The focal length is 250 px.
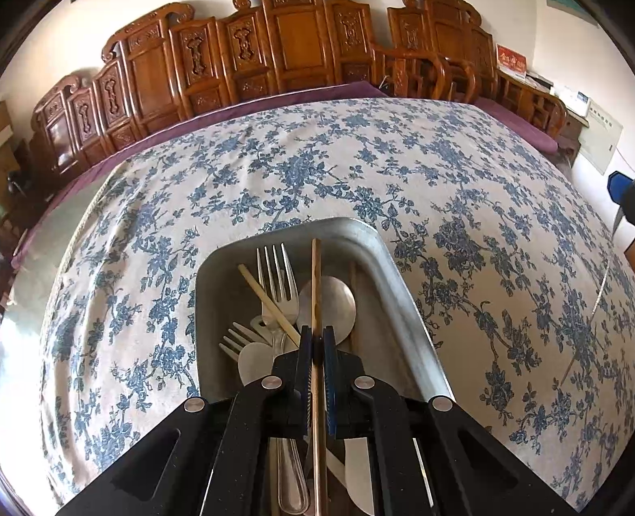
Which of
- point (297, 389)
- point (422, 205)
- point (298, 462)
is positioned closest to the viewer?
point (297, 389)

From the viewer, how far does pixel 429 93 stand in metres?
0.64

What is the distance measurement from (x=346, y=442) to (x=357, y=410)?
76mm

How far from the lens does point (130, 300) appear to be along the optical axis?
0.671ft

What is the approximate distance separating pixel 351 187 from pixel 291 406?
24.5cm

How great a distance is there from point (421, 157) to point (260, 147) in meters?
0.24

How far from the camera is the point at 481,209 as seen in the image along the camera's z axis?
246 millimetres

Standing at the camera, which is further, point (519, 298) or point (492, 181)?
point (492, 181)

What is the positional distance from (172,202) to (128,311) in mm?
165

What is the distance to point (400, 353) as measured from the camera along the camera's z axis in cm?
15.9

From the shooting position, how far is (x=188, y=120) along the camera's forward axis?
0.88 metres

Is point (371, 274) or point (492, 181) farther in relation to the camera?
point (492, 181)

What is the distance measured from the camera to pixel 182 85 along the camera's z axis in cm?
81.8

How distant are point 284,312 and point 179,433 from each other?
11.5cm

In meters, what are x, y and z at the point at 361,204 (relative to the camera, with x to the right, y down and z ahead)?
(0.046, -0.057, 0.257)

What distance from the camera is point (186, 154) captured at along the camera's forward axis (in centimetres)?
38.8

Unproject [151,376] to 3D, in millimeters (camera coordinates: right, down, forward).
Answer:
(-139, 96, 156)

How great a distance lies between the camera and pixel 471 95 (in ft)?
1.84

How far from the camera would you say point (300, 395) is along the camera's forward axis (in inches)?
2.84

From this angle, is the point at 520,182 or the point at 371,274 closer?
the point at 371,274

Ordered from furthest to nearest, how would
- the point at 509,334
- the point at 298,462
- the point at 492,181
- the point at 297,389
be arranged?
the point at 492,181 → the point at 509,334 → the point at 298,462 → the point at 297,389

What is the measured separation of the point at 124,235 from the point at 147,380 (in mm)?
216

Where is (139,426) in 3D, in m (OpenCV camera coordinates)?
(-0.145, 0.133, 0.128)
